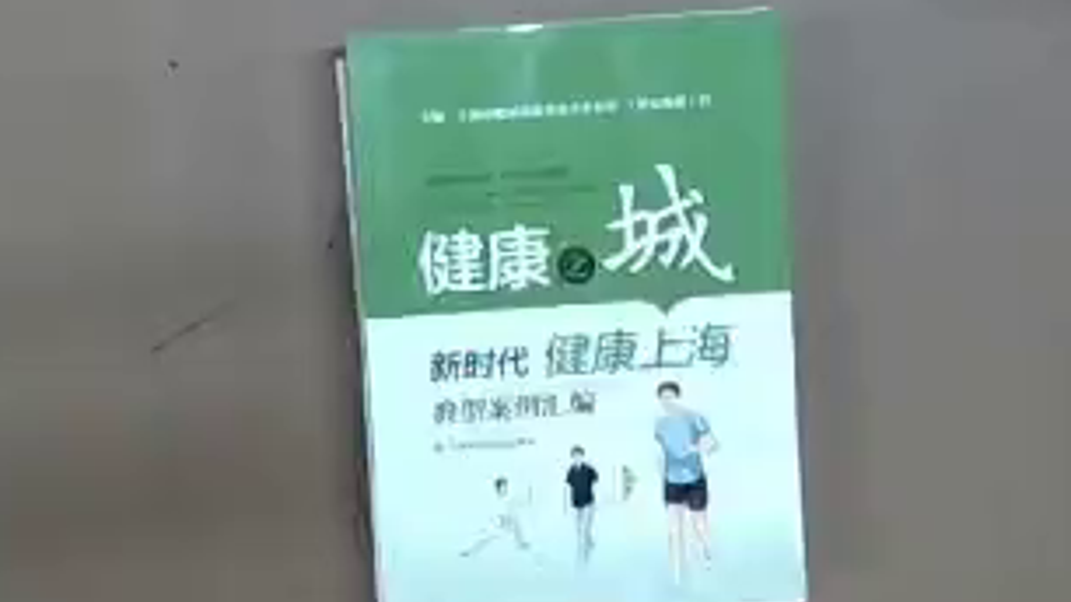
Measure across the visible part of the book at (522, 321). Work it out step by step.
Real span ≈ 17.3 cm
Endpoints: (360, 330), (790, 307)
Span in pixels = √((790 - 360)² + (330 - 307)²) = 431 px
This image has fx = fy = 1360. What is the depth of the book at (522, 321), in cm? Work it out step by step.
Depth = focal length · real span / span in pixels = 1360 · 17.3 / 431 = 54.6 cm
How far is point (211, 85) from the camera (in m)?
0.576
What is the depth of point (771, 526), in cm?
55.1
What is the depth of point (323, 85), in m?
0.577
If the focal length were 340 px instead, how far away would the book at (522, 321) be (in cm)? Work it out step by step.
Depth = focal length · real span / span in pixels = 340 · 17.3 / 431 = 13.6 cm
